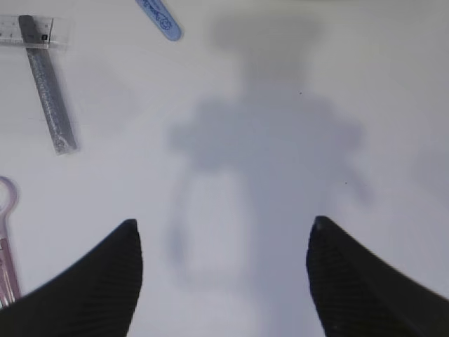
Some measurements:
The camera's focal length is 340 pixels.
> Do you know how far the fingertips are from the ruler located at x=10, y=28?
0.308 metres
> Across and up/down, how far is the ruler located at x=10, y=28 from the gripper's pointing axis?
Left by 0.188 metres / up by 0.048 metres
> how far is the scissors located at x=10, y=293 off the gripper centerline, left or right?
Left by 0.181 metres
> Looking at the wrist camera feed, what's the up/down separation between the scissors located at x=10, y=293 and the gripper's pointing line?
Down by 0.157 metres
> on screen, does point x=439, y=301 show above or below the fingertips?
Below
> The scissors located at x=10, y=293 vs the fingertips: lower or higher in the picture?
Lower
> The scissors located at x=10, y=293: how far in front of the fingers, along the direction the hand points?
0.127 metres
